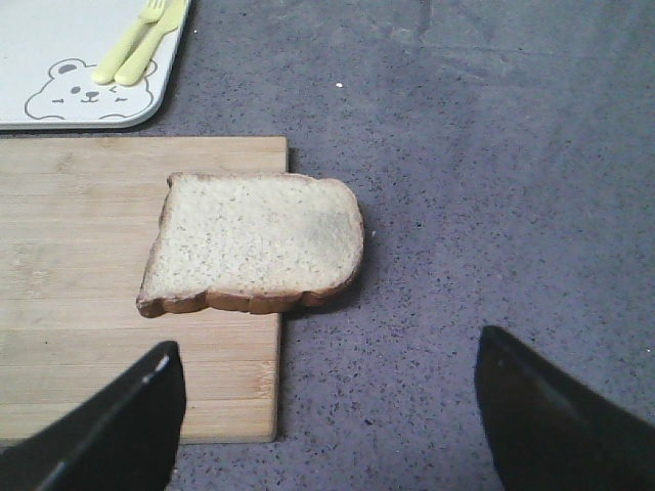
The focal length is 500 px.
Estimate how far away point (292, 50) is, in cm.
52.2
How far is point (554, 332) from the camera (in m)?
0.32
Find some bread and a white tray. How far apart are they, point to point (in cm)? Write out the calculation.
Bread: pixel (249, 242), depth ≈ 32.9 cm
White tray: pixel (55, 40), depth ≈ 52.9 cm
Offset across the image ≈ 31.0 cm
Depth offset = 52.9 - 32.9 = 20.0 cm
Straight-line distance = sqrt(offset across the image^2 + depth offset^2) = sqrt(31.0^2 + 20.0^2) = 36.9 cm
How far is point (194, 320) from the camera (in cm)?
31.3
